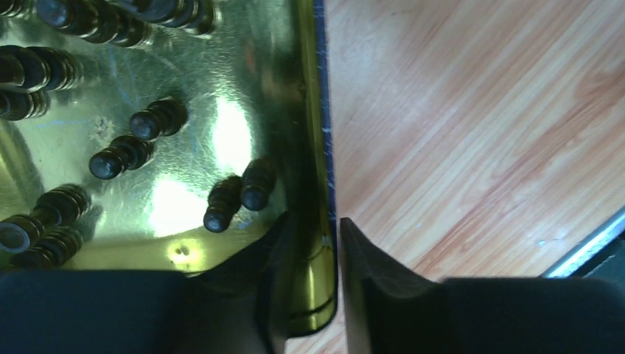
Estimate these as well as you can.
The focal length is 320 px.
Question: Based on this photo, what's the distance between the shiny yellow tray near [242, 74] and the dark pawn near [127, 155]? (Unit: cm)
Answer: 5.9 cm

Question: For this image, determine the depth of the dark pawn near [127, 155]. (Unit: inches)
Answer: 5.2 in

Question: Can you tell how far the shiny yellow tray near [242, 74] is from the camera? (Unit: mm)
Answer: 136 mm

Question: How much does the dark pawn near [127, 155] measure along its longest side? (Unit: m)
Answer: 0.027 m

